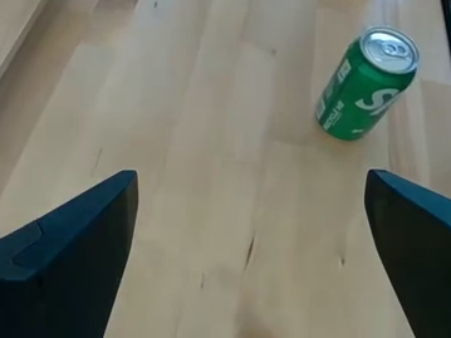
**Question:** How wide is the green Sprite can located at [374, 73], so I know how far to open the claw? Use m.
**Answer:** around 0.060 m

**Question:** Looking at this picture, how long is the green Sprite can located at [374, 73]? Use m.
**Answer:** around 0.126 m

